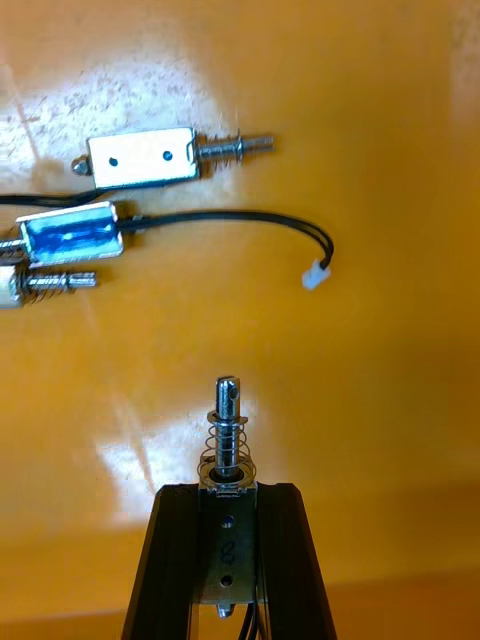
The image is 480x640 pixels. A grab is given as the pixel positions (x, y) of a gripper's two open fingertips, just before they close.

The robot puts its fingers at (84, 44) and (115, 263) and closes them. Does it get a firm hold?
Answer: No

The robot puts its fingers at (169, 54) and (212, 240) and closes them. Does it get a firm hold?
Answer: Yes

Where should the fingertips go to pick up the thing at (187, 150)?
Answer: [[180, 87], [193, 218]]

